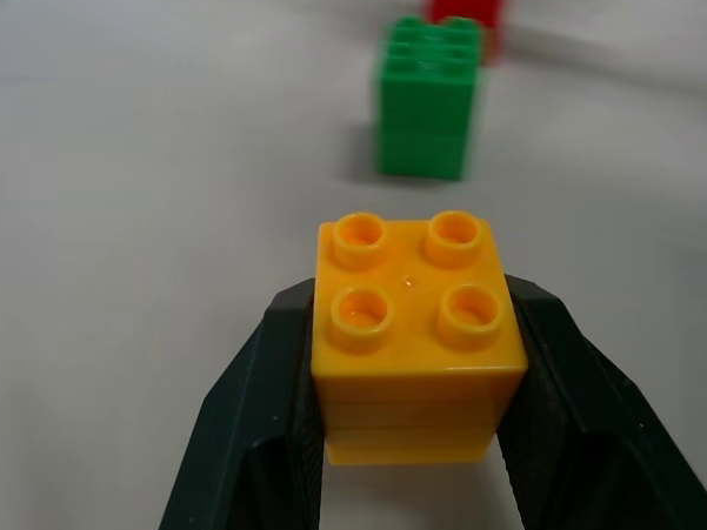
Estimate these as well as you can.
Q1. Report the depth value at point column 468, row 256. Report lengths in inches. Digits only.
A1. 3.1

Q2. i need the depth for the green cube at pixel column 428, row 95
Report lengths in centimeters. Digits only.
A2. 13.5

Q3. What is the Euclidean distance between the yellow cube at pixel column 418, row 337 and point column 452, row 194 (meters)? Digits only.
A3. 0.094

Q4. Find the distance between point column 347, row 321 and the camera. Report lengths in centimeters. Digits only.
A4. 7.3

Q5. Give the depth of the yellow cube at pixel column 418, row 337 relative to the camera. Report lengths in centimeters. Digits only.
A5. 7.0

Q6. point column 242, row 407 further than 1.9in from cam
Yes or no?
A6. Yes

